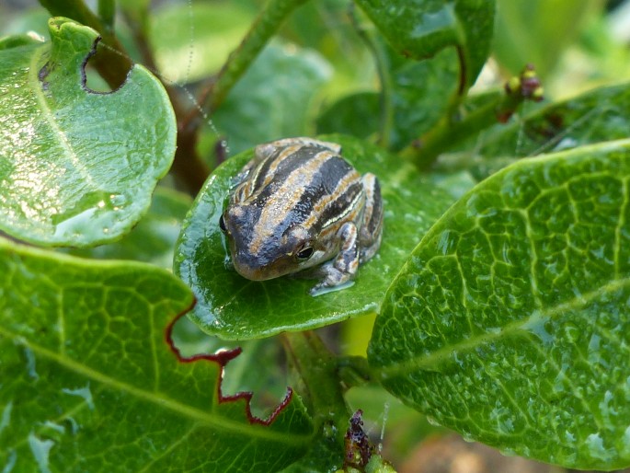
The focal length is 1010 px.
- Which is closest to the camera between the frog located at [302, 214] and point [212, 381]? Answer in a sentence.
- Point [212, 381] is the nearer one.
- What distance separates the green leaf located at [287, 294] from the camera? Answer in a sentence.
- It's 12.3cm away.
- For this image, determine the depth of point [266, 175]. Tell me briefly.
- 13.4cm from the camera.
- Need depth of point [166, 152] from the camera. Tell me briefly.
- Around 10.6cm.
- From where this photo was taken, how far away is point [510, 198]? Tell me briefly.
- About 10.5cm from the camera.
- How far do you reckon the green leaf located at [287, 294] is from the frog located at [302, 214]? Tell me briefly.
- Close to 1.4cm.
